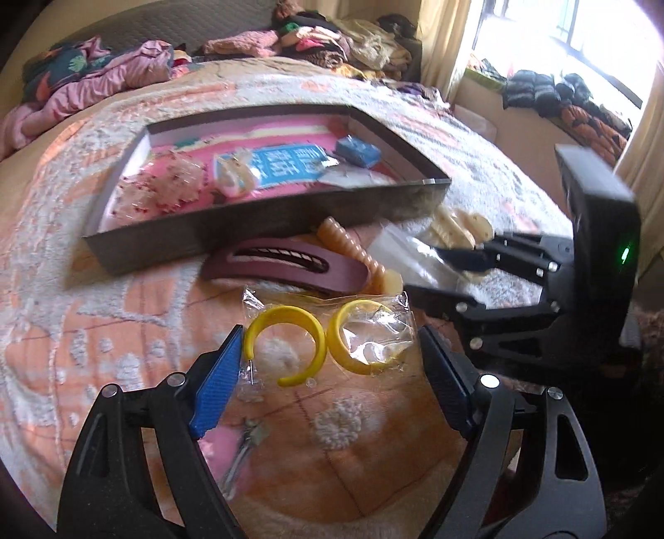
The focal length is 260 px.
<question>Find a dark tray. Give the pixel, then the depth in cm. Write "N/A" for anything that's not in the picture.</question>
<answer>(257, 232), 16.6 cm</answer>
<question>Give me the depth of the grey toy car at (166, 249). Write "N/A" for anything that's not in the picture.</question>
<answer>N/A</answer>
<question>What distance is pixel (216, 385) from the camera at?</question>
<answer>I'd say 7.6 cm.</answer>
<question>Which of these two is further from the camera: pixel (196, 452), pixel (402, 112)?</question>
<answer>The farther one is pixel (402, 112).</answer>
